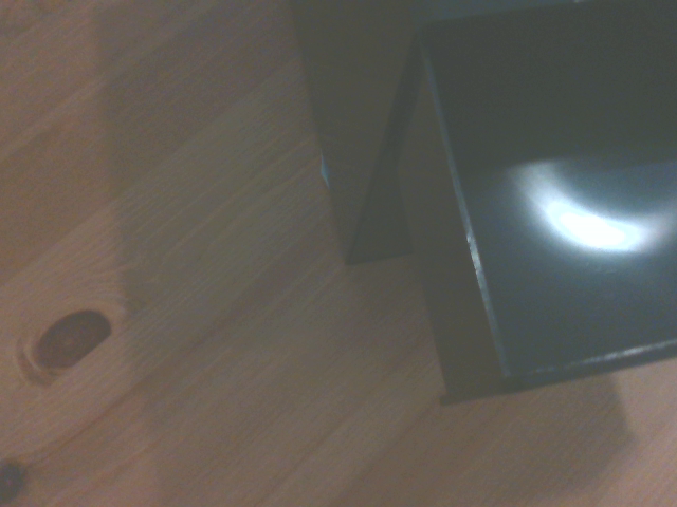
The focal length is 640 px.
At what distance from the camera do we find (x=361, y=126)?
192 mm

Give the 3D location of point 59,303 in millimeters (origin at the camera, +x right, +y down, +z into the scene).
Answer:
(-116, 18, 271)

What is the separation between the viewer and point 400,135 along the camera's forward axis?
16.4 centimetres

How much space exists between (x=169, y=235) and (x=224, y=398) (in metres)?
0.075

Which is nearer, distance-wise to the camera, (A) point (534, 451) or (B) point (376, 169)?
(B) point (376, 169)

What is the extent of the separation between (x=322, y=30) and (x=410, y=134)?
9.6 cm

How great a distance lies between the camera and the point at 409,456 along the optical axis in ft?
0.865

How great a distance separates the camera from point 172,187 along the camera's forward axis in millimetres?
287

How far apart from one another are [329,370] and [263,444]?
1.57 inches

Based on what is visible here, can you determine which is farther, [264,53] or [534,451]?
[264,53]

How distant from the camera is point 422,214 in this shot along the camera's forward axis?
152 mm

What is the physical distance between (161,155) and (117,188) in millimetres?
24

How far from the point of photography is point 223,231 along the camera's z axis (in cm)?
28.3

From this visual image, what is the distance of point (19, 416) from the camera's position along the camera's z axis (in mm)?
258

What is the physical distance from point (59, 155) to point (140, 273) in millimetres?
66

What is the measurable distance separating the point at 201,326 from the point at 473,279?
174mm

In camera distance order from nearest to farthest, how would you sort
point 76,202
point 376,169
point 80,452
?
point 376,169, point 80,452, point 76,202

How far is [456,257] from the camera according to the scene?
0.130 m

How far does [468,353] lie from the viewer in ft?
0.439

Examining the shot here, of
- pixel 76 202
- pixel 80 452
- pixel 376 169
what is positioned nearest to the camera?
pixel 376 169

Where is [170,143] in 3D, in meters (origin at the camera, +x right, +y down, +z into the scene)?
(-0.075, -0.054, 0.292)

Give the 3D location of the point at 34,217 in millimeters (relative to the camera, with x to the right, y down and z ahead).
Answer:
(-130, -19, 279)
